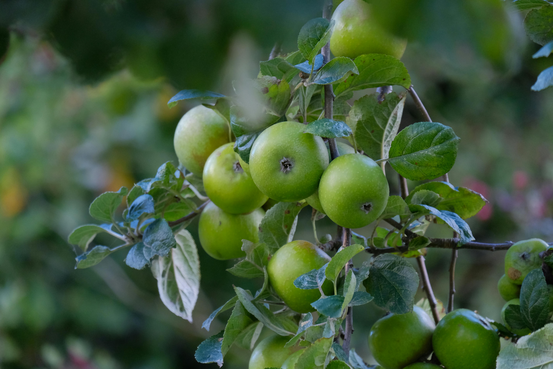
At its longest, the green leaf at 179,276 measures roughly 8.6 centimeters.
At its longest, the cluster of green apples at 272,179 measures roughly 16.6 centimeters.
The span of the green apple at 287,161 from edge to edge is 6.2 centimeters.
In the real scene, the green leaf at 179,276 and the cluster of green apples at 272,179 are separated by 20.3 centimeters, point to point.
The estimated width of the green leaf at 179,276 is 4.7 centimeters.
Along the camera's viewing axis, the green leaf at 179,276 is 66.3 centimeters out.
